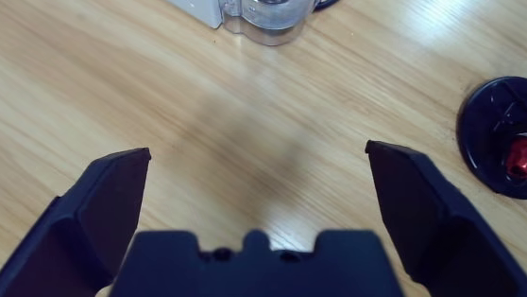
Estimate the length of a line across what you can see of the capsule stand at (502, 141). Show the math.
Real size ≈ 10.5 cm
Endpoints: (502, 77), (502, 194)
Apparent size = 194 - 77 = 117 px
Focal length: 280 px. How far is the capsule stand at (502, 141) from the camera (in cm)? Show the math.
Distance from the camera = focal length * real size / apparent size = 280 * 10.5 / 117 = 25.1 cm
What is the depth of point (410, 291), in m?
0.234
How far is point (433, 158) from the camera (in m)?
0.249
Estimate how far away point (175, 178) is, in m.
0.244
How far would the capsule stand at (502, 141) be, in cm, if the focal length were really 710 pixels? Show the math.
Distance from the camera = focal length * real size / apparent size = 710 * 10.5 / 117 = 63.7 cm
